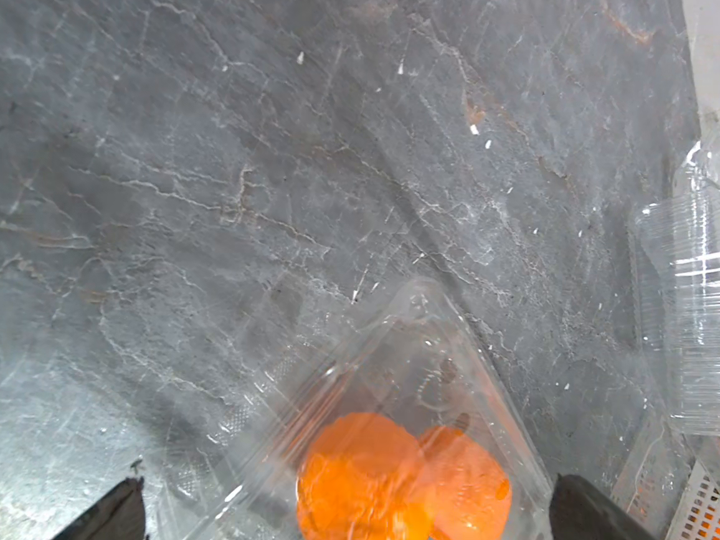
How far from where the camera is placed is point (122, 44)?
0.134 metres

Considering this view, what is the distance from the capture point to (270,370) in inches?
7.11

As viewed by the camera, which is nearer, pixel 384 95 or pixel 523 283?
pixel 384 95

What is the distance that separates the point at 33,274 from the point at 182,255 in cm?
4.5

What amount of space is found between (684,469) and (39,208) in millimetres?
709

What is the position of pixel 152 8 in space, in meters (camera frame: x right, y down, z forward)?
(-0.069, -0.081, 0.138)

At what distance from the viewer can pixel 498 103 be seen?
0.242 m

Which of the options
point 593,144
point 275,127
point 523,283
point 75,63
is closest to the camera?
point 75,63

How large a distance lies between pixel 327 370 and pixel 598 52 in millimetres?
278

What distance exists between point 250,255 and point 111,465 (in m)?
0.087

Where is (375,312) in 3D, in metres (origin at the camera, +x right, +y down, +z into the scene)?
(0.008, 0.020, 0.211)

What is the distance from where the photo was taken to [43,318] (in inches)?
5.19

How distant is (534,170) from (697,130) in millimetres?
270

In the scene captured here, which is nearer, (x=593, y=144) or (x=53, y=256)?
(x=53, y=256)

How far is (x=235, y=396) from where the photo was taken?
17.3cm

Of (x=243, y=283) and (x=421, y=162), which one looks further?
(x=421, y=162)

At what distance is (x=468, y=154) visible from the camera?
234 mm

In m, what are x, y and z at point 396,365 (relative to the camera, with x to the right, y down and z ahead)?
(0.019, 0.048, 0.224)

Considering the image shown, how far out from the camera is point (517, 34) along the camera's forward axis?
0.244 meters

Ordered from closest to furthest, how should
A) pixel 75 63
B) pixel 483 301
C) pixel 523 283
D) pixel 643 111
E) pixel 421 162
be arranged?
1. pixel 75 63
2. pixel 421 162
3. pixel 483 301
4. pixel 523 283
5. pixel 643 111

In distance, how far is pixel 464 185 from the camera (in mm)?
236

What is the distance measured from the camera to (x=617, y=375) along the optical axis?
1.269 ft

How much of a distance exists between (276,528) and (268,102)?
0.580 feet
